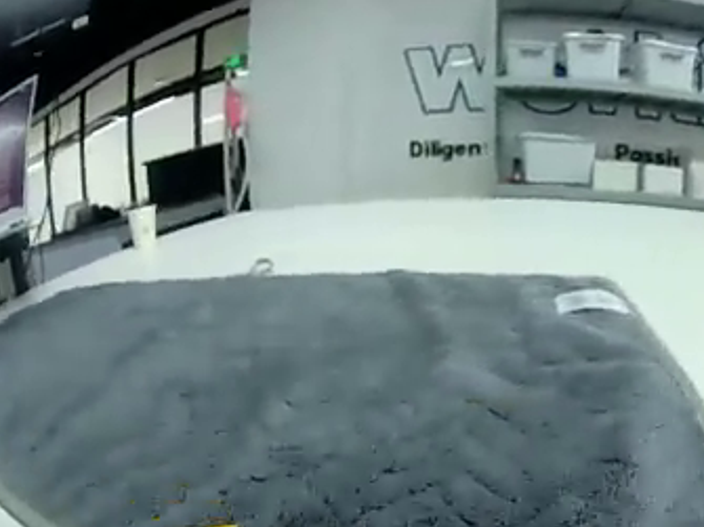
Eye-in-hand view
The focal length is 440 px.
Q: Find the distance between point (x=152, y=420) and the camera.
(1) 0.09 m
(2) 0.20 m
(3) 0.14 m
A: 2
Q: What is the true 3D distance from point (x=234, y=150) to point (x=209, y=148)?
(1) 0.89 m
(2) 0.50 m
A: 1
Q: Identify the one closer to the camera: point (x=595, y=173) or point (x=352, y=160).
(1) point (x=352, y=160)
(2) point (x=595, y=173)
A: 2
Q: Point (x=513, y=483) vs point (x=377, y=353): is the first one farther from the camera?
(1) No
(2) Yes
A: 1
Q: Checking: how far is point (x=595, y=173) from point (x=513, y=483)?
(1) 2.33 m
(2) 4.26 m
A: 1
